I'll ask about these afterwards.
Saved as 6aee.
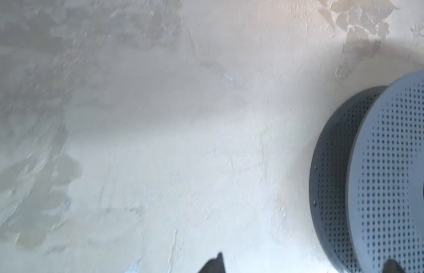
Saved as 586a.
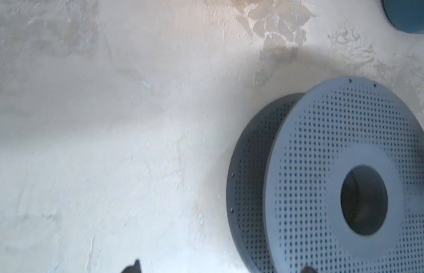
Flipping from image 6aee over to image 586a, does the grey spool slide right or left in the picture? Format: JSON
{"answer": "left"}
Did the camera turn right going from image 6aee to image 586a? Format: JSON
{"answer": "yes"}
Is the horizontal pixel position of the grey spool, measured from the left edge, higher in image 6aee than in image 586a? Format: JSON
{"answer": "yes"}
